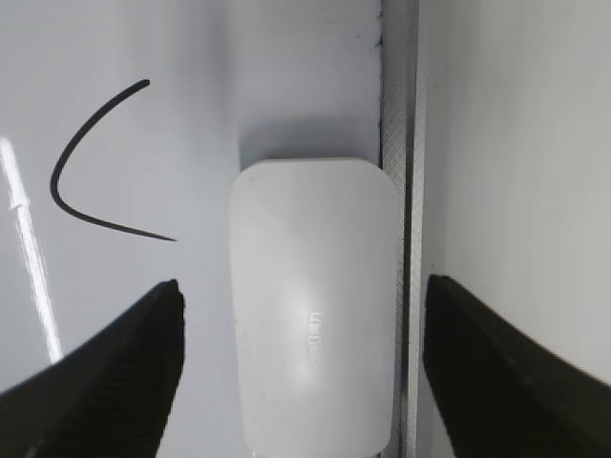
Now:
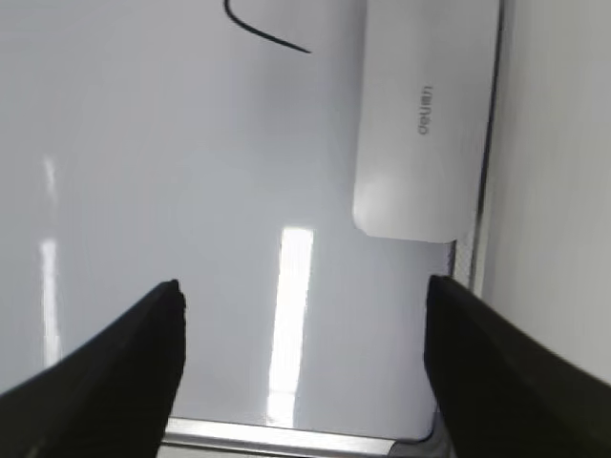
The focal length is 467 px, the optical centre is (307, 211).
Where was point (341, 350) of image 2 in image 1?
out of view
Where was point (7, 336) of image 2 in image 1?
out of view
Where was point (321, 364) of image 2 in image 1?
out of view
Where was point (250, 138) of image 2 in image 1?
hidden
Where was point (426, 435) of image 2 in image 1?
out of view
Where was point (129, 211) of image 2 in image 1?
hidden
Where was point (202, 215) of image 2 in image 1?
hidden
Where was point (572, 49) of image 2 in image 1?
[502, 199]
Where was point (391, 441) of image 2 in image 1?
out of view
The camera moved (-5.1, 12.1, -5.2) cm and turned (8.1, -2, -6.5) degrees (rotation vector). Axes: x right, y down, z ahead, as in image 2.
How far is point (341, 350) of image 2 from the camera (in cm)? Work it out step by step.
Same point in image 1: out of view, so can't triangulate
Depth: about 28.7 cm
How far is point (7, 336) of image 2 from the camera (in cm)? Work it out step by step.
Same point in image 1: out of view, so can't triangulate
Depth: about 30.3 cm
